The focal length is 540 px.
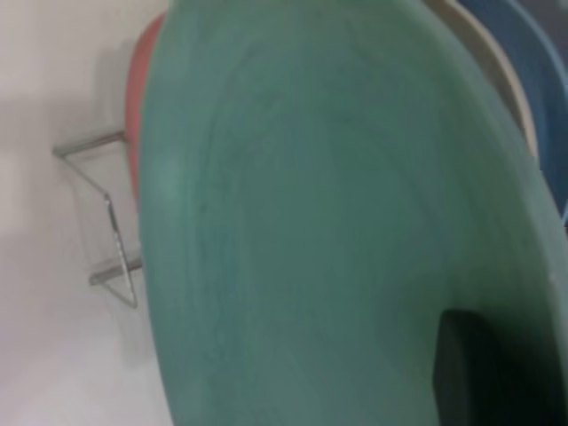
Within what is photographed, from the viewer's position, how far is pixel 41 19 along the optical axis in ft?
1.071

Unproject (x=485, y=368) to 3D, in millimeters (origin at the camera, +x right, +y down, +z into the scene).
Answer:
(37, 27, 98)

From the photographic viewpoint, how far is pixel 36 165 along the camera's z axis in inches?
13.28

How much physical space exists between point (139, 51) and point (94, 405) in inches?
9.50

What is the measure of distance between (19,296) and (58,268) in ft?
0.093

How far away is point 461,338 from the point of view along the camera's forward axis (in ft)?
0.359

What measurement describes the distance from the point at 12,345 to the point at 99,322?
0.054 metres

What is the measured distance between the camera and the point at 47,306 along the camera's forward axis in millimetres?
353

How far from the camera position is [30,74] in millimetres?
328

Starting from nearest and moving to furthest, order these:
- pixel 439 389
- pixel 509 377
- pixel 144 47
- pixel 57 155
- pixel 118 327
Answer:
pixel 509 377 → pixel 439 389 → pixel 144 47 → pixel 57 155 → pixel 118 327

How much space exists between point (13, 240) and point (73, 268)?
0.040 metres

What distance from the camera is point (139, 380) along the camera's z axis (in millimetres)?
393

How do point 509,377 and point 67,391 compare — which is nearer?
point 509,377

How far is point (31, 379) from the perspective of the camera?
1.163 ft

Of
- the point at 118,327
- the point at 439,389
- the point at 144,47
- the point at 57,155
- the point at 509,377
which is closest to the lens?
the point at 509,377

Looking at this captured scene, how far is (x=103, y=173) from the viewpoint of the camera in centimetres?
35.8

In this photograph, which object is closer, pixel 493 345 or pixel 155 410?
pixel 493 345

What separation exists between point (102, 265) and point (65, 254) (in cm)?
2.5

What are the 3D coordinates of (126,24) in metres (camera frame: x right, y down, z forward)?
(-0.098, -0.125, 0.351)

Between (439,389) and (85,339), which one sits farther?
(85,339)

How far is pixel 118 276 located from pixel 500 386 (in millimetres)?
317

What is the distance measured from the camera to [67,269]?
0.356 m

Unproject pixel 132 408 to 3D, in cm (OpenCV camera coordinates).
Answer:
(-10.6, 13.8, 39.3)
